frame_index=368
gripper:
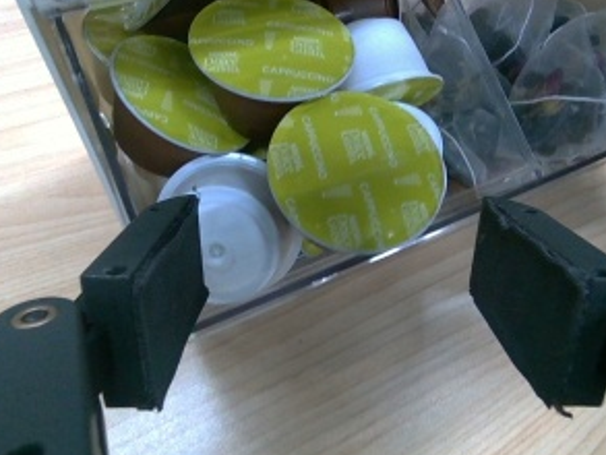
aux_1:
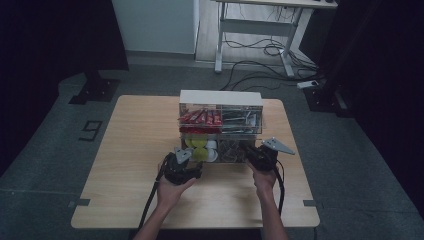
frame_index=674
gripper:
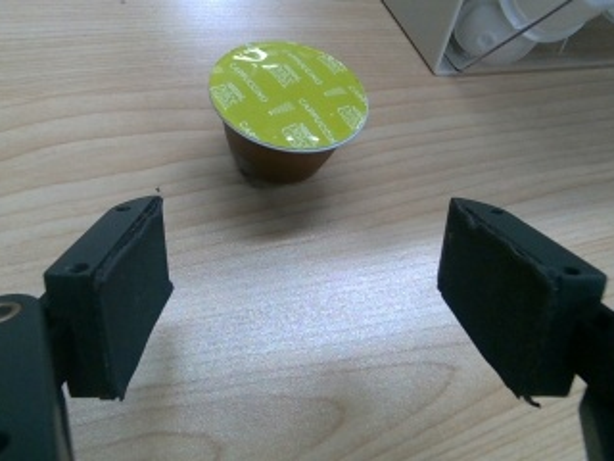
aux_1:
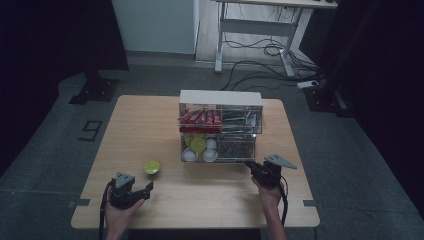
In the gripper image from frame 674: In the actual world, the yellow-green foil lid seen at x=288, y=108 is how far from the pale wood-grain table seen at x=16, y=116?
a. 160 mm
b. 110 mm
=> b. 110 mm
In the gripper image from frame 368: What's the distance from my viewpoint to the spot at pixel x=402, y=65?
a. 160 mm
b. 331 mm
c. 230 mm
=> a. 160 mm
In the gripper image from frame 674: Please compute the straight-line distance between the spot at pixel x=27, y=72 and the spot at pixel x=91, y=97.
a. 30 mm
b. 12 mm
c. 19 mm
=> a. 30 mm
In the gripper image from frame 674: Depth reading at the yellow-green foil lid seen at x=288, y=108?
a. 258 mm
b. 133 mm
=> b. 133 mm
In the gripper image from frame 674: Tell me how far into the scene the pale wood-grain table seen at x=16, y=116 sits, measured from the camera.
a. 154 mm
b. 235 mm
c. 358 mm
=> a. 154 mm
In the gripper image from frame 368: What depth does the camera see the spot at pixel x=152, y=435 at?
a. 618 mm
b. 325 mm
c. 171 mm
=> c. 171 mm
